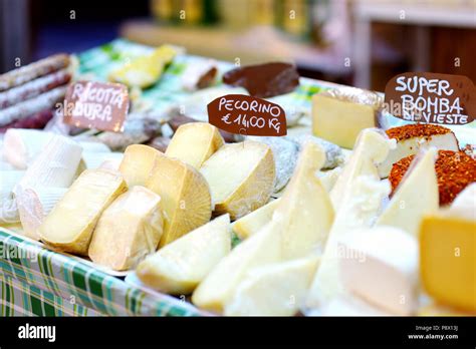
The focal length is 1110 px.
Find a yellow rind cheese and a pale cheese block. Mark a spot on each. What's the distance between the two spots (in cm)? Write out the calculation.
Yellow rind cheese: pixel (180, 197), depth ≈ 164.0 cm
Pale cheese block: pixel (350, 210), depth ≈ 151.9 cm
Offset in the image plane ≈ 24.0 cm
Depth offset = 164.0 - 151.9 = 12.1 cm
Total distance = sqrt(offset in the image plane^2 + depth offset^2) = sqrt(24.0^2 + 12.1^2) = 26.9 cm
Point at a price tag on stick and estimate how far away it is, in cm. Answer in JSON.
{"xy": [247, 115], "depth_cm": 184.0}
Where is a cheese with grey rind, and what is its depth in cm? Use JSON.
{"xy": [187, 258], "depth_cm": 155.4}
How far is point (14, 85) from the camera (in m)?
2.415
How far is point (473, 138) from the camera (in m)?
2.012
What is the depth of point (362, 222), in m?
1.518
